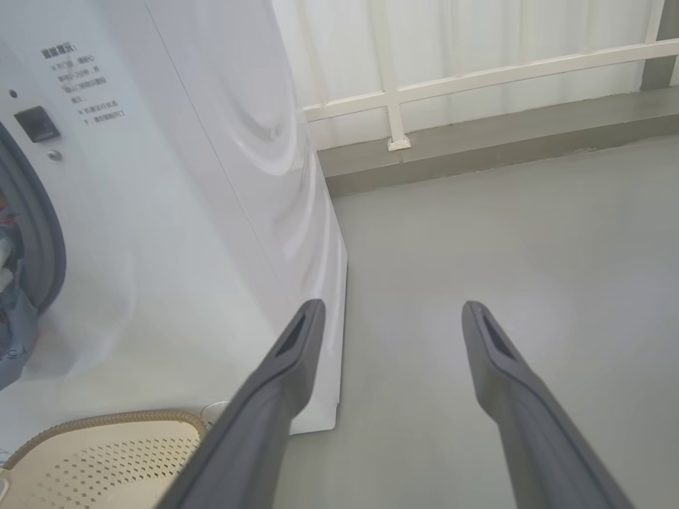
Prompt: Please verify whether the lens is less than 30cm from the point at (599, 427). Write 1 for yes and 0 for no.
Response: 0

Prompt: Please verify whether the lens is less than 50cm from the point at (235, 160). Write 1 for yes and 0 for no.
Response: 1

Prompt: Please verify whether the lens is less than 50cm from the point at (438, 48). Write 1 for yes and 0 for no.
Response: 0

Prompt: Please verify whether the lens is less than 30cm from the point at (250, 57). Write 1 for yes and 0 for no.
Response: 0

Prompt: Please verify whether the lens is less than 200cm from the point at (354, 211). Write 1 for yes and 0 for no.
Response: 1

